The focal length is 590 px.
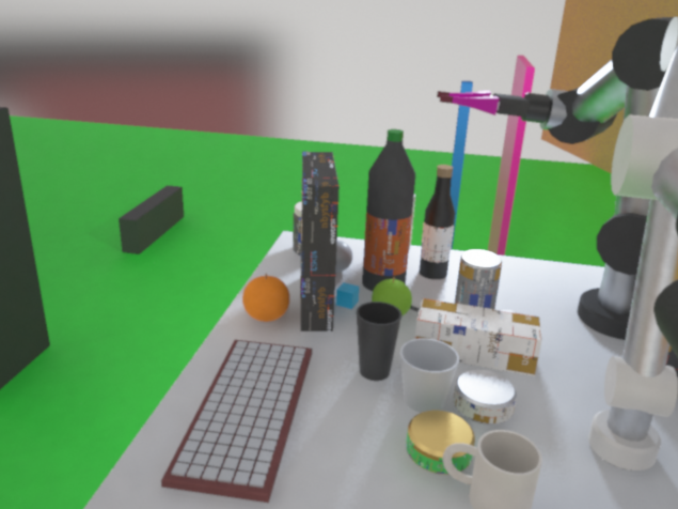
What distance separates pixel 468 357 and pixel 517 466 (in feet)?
0.817

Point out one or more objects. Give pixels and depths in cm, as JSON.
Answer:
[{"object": "bottle", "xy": [438, 228], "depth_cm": 117.3}, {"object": "can", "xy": [437, 438], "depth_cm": 75.4}, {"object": "keyboard", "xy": [241, 423], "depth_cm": 78.7}]

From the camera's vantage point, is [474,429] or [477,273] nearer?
[474,429]

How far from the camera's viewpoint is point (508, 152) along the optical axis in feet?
8.939

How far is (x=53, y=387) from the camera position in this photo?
2.226m

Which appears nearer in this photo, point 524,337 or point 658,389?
point 658,389

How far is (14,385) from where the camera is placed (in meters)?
2.226

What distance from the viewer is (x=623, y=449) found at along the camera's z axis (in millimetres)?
759

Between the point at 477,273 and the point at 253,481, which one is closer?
the point at 253,481

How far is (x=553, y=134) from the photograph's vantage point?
3.853 feet

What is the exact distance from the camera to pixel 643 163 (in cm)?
43.4

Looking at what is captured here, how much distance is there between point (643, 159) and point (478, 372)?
51.0 centimetres

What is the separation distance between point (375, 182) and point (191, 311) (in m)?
1.889

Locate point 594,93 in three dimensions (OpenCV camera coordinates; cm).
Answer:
(45.3, -28.5, 105.2)

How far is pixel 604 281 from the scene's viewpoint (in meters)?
1.066

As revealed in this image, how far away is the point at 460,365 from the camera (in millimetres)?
958

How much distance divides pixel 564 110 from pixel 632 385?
0.604 m

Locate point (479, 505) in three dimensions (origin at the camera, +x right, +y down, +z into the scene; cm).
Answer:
(16.0, 28.5, 69.1)
